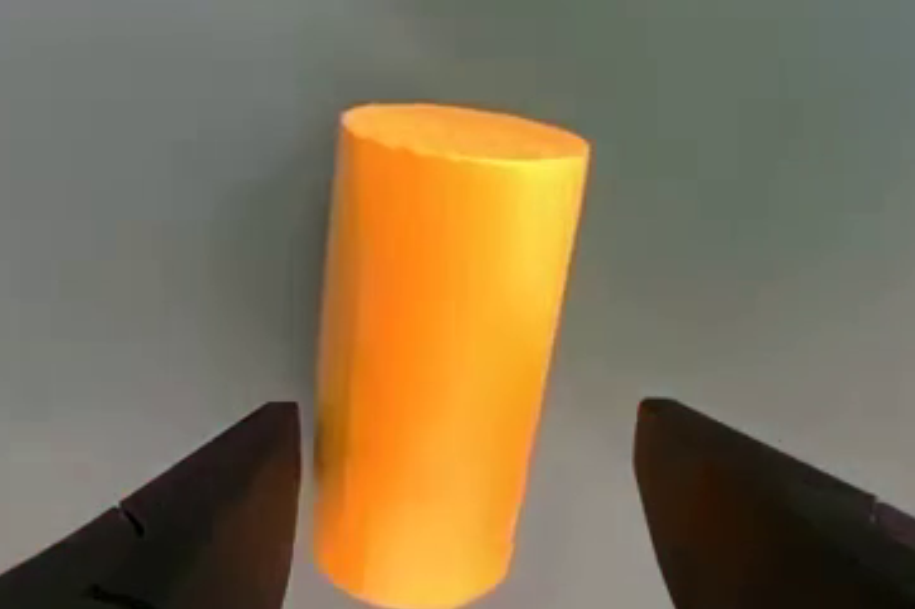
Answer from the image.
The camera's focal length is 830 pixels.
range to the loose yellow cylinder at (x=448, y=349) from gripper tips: 2 cm
